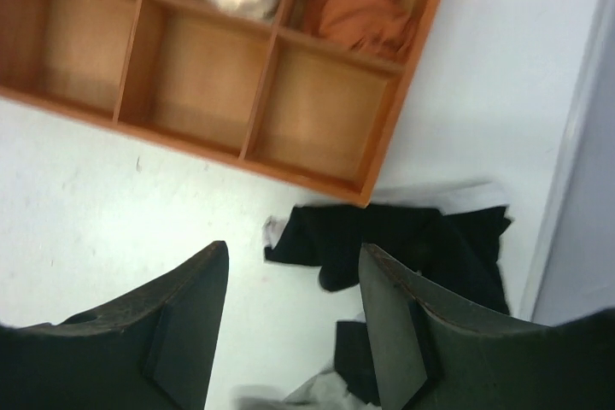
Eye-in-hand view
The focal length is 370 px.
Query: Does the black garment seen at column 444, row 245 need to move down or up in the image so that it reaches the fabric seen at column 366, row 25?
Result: Up.
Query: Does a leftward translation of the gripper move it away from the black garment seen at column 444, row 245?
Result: Yes.
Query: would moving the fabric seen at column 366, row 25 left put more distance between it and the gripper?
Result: No.
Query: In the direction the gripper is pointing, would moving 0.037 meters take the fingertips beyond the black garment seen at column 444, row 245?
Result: No.
